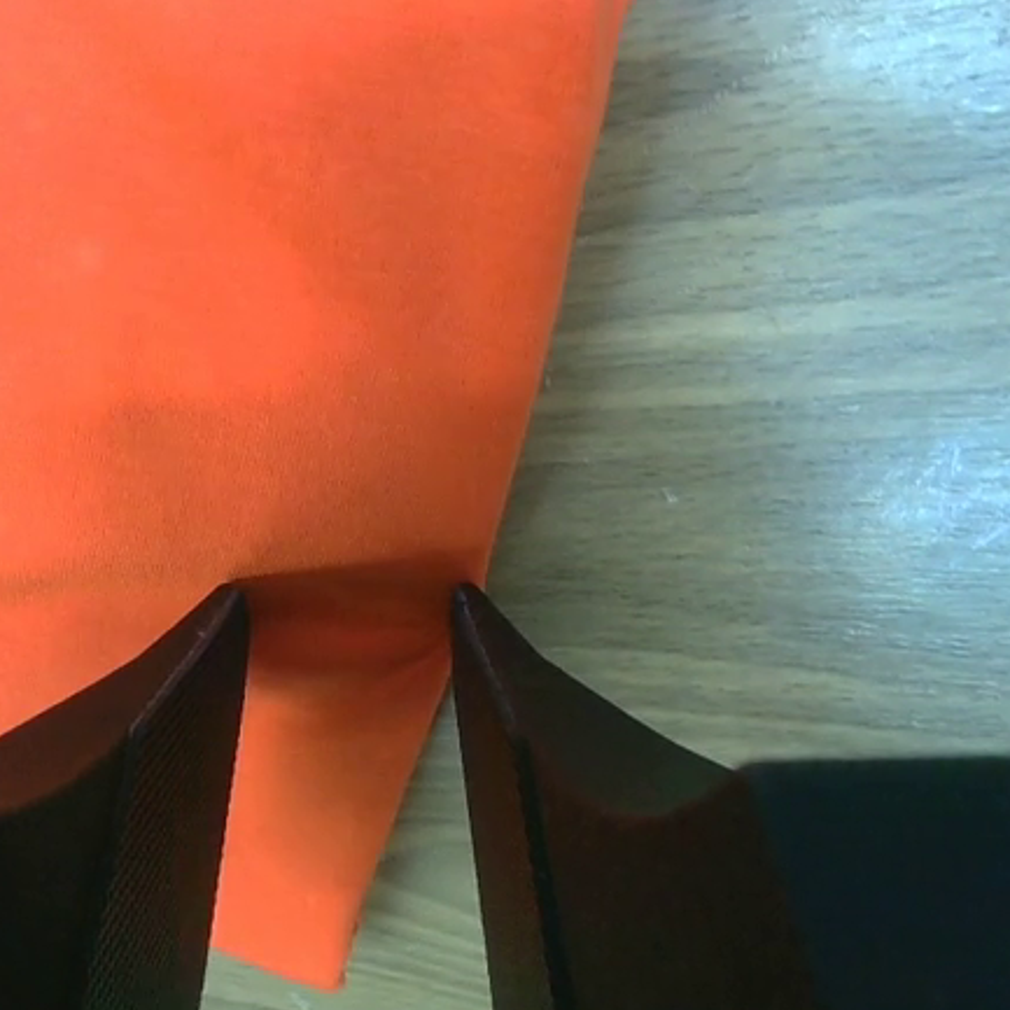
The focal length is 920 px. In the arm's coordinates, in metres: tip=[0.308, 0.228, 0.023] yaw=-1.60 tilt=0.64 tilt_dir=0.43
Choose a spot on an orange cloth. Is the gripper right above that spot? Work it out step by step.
Orange cloth: at (99, 269)
Going straight down, the gripper lands at: (344, 606)
Error right in the picture ≈ -0.040 m
Error up in the picture ≈ 0.054 m
Picture right, in the arm's axes = (cos(yaw), sin(yaw)) = (cos(-1.60), sin(-1.60)) = (-0.029, -1.000)
Picture up, in the arm's axes = (-sin(yaw), cos(yaw)) = (1.000, -0.029)
Move = error right · picture right + error up · picture up = -0.040 · (-0.029, -1.000) + 0.054 · (1.000, -0.029) = (0.055, 0.038) m
New position = tip + move = (0.308, 0.228) + (0.055, 0.038) = (0.363, 0.266) m
Length of the move = √(0.055² + 0.038²) = 0.067 m
Lined up (within 0.02 m)? 0.067 ≥ 0.02, so no
